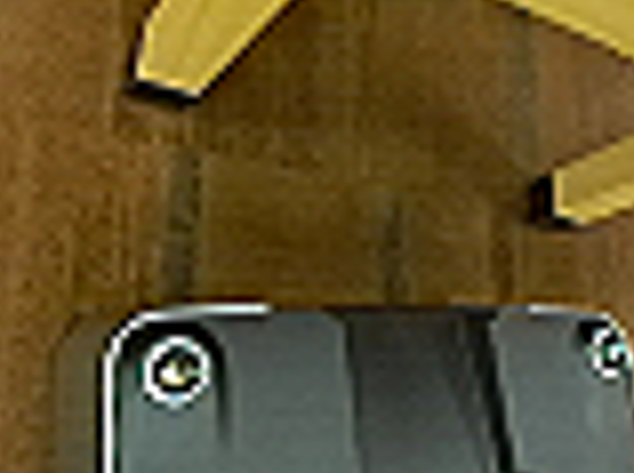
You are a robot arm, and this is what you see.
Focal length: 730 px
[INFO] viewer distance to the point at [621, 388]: 88.4 centimeters
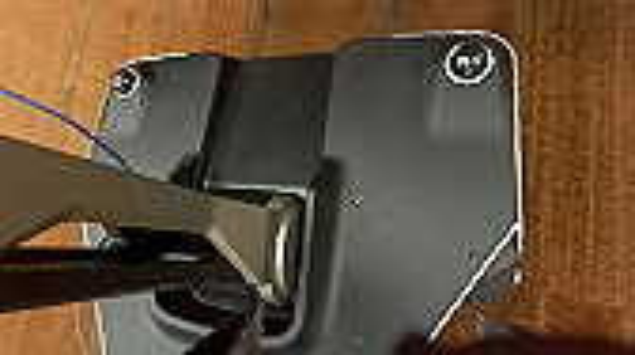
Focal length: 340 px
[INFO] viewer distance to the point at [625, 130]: 58.6 centimeters
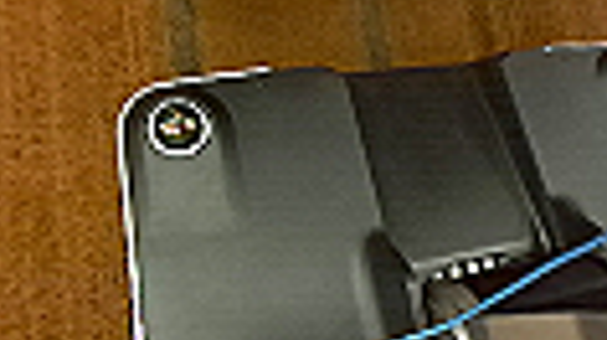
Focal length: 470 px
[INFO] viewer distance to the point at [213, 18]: 78.0 centimeters
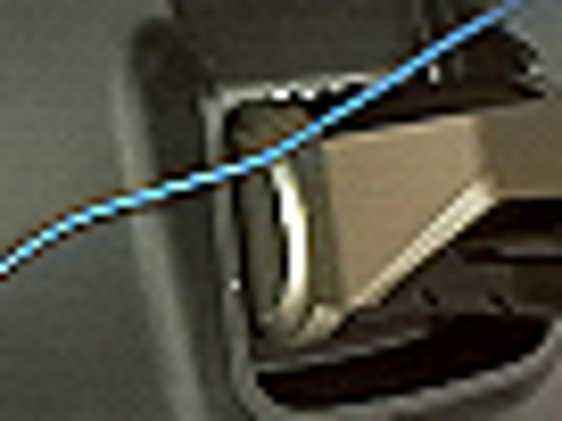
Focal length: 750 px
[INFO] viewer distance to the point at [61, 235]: 37.9 centimeters
